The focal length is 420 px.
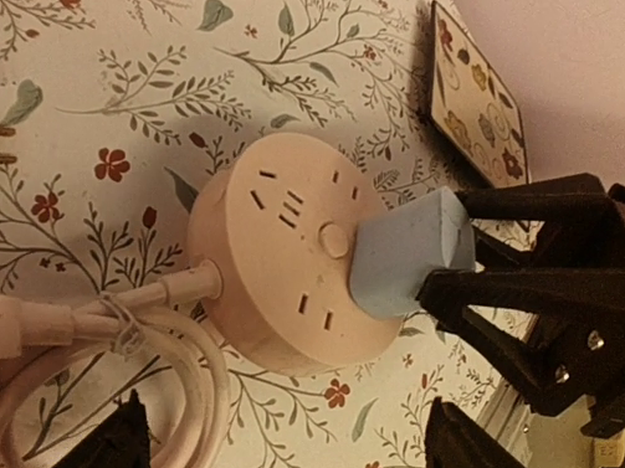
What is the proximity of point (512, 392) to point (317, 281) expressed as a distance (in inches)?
12.93

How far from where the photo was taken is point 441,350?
0.998ft

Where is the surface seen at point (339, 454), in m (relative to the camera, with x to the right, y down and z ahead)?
(0.017, 0.126, 0.219)

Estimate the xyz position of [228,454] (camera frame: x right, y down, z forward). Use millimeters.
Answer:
(-38, 103, 176)

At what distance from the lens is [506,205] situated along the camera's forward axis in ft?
0.529

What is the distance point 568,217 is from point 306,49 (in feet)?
0.670

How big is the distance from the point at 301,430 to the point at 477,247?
12.7 centimetres

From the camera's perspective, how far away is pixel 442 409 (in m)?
0.089

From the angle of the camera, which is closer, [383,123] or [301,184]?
[301,184]

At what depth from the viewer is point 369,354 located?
166 mm

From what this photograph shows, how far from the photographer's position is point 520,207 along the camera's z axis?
0.527ft

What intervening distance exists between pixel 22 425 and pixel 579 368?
0.667ft

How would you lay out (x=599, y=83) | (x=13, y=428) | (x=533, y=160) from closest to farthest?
(x=13, y=428) → (x=599, y=83) → (x=533, y=160)

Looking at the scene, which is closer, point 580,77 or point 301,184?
point 301,184

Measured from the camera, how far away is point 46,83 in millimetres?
154

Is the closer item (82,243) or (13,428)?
(13,428)

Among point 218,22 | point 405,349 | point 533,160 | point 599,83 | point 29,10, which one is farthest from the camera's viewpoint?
point 533,160

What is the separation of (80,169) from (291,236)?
0.095m

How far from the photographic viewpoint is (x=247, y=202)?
5.68 inches

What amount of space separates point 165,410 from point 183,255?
7.0cm

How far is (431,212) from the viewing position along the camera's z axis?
152 mm

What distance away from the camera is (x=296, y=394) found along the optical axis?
0.209 metres

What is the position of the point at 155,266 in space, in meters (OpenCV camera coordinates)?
(-0.068, 0.015, 0.175)
